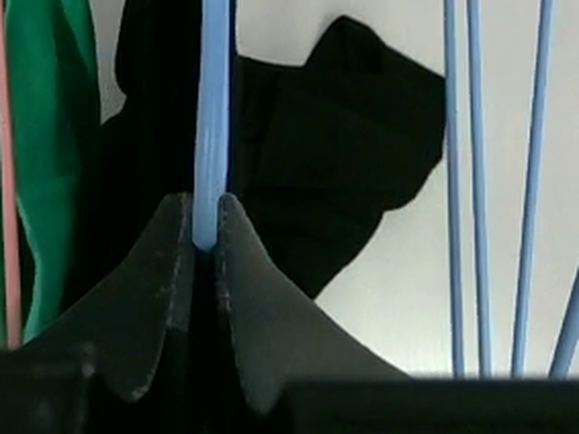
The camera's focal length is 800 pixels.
Question: Find the depth of point (549, 279). [millimetres]
Answer: 582 millimetres

Question: Find the depth of point (221, 236). [millimetres]
Answer: 121 millimetres

Question: Find the depth of point (275, 27). [millimetres]
Answer: 569 millimetres

Question: Find the depth of point (551, 220). [millimetres]
Answer: 589 millimetres

Question: Find the depth of point (438, 312). [millimetres]
Answer: 564 millimetres

Question: Find the depth of point (575, 205). [millimetres]
Answer: 594 millimetres

